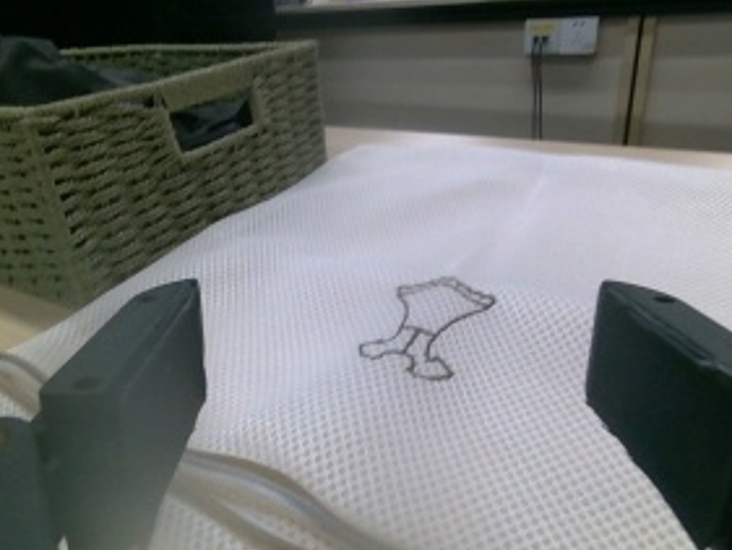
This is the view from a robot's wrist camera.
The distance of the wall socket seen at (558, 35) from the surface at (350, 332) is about 145 centimeters.
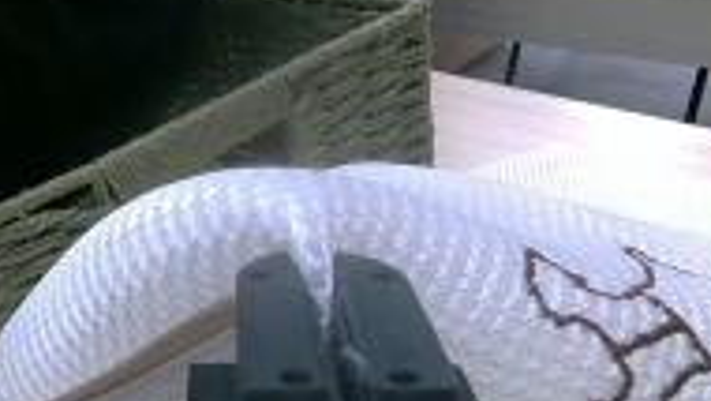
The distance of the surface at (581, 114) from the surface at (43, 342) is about 43 centimeters.
